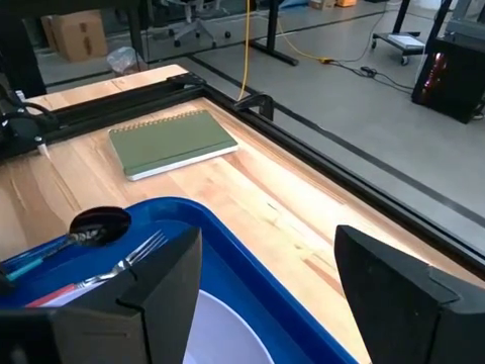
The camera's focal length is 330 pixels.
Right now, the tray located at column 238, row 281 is 25.4 centimetres from the gripper tips.
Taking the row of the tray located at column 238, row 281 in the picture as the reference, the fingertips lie above it.
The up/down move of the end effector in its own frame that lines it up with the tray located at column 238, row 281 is 16.6 centimetres down.
